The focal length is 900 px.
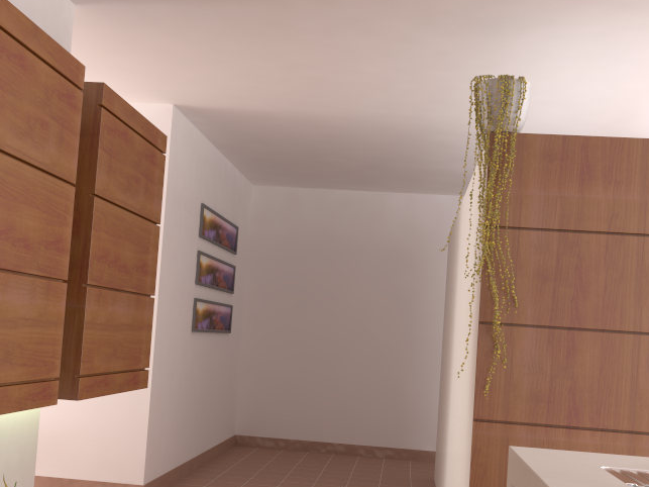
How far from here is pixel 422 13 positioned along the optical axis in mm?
3873

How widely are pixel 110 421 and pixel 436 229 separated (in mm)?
3993

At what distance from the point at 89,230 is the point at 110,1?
1186 mm

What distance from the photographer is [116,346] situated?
3690 millimetres

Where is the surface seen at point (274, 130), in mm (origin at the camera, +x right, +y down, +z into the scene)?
(-353, -783, 6278)

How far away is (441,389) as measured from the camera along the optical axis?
6905mm

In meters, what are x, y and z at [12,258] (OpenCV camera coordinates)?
(-0.94, 0.04, 2.68)

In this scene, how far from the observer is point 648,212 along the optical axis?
3.69 metres

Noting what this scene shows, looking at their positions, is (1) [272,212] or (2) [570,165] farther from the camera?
(1) [272,212]

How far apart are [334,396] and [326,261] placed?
128cm

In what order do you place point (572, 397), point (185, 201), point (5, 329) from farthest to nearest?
point (185, 201) > point (572, 397) > point (5, 329)

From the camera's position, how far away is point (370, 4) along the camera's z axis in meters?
3.81

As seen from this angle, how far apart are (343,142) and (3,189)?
4.10 metres

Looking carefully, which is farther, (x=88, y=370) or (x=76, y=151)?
(x=88, y=370)

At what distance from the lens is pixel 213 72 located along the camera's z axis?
495 cm

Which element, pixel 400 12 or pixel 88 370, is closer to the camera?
pixel 88 370

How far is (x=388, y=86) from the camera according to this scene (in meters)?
5.00

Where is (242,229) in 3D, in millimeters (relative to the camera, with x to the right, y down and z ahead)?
(-757, -125, 8277)

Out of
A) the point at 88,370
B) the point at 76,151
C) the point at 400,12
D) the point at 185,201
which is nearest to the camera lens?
the point at 76,151

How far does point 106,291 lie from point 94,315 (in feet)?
0.50

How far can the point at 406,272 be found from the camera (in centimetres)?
846

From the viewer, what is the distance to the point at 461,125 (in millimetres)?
5788

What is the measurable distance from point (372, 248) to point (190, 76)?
380cm
